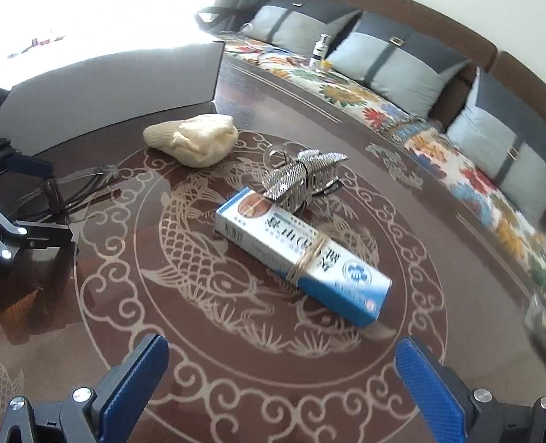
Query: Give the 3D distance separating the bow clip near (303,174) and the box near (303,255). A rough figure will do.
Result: 3in
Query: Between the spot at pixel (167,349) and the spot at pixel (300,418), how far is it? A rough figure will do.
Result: 4in
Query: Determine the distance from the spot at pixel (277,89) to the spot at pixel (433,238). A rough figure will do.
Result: 16in
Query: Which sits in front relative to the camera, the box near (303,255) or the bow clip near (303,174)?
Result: The box
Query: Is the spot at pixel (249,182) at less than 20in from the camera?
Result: Yes
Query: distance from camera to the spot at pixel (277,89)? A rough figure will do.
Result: 20in
